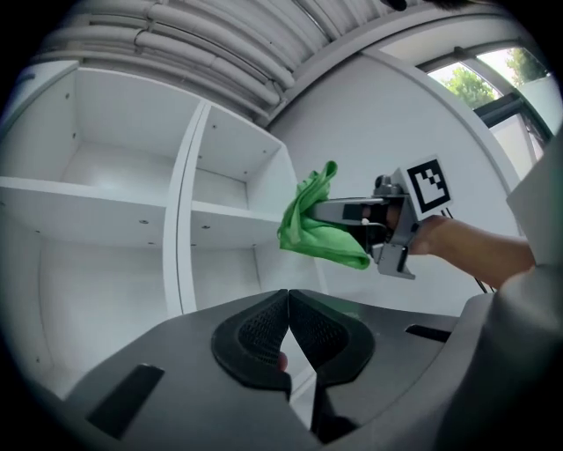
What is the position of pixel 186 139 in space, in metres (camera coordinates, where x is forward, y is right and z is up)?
(0.177, -0.174, 0.149)

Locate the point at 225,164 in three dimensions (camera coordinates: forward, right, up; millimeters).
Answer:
(452, -225, 228)

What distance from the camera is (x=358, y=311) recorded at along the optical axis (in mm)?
65

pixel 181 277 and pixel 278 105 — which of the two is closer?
pixel 181 277

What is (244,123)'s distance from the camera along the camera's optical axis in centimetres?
32.7

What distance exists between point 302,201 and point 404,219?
0.429ft

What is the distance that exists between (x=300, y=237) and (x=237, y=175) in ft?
1.53

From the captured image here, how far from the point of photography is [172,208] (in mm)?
138

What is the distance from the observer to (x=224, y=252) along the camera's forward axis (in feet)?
1.32

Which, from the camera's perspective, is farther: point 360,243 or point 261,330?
point 360,243

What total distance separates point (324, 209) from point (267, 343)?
0.529 feet

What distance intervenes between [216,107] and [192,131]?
14.5 centimetres

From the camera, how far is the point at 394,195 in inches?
5.09

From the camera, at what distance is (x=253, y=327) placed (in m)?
0.06

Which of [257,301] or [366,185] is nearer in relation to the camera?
[257,301]

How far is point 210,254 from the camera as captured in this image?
368 millimetres

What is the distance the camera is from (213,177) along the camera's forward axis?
0.47 meters

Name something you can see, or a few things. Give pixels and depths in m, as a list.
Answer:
- green cloth (318, 224): 0.185 m
